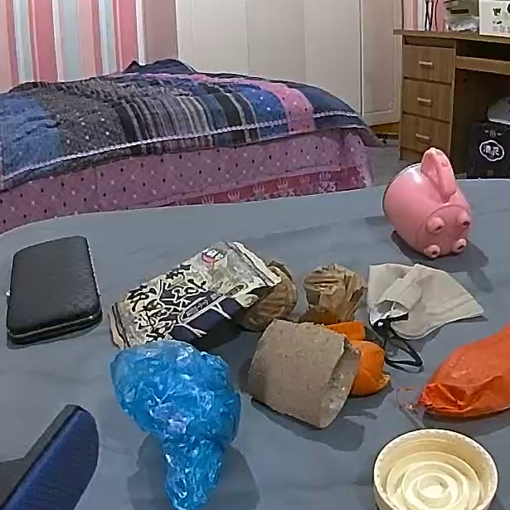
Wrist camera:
- When swapping the black wallet and the used face mask, which object travels toward the left of the frame: the used face mask or the black wallet?
[A] the used face mask
[B] the black wallet
- [A]
- Viewing this photo the right way up, on which side of the used face mask does the black wallet appear: right or left?
[A] left
[B] right
- [A]
- In pixel coordinates where y counts downward from the top row, which of the cardboard tube or the cream lid has the smaller y value?
[A] the cream lid
[B] the cardboard tube
- [B]
- If the robot collected items in top-down order as shown in the photo, which of the cardboard tube or the used face mask would be collected earlier?
[A] the used face mask
[B] the cardboard tube
- [A]
- Suppose the picture is drawn on a screen starting at its top row. Which shows up first, the cream lid or the pink piggy bank?
[A] the pink piggy bank
[B] the cream lid
- [A]
